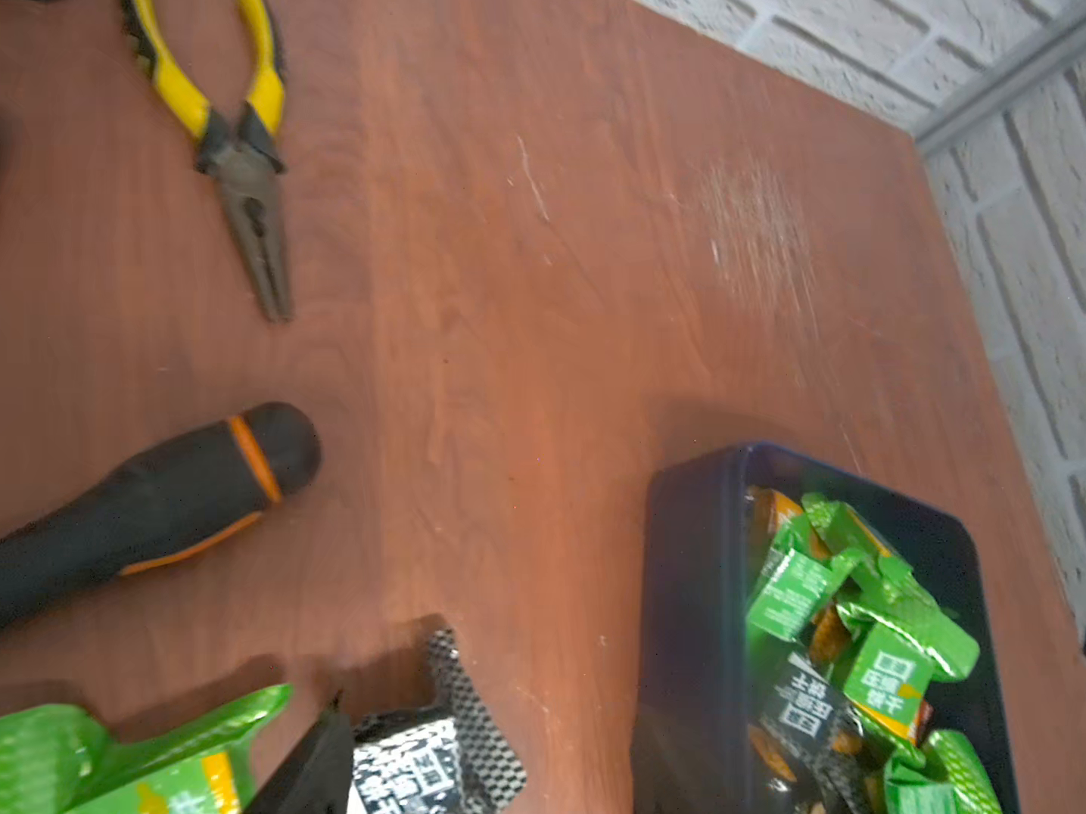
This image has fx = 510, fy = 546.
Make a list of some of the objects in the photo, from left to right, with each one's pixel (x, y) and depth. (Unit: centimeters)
green candy wrapper: [791, 585]; 25.5 cm
black candy wrapper: [802, 711]; 24.0 cm
green candy wrapper: [884, 675]; 25.0 cm

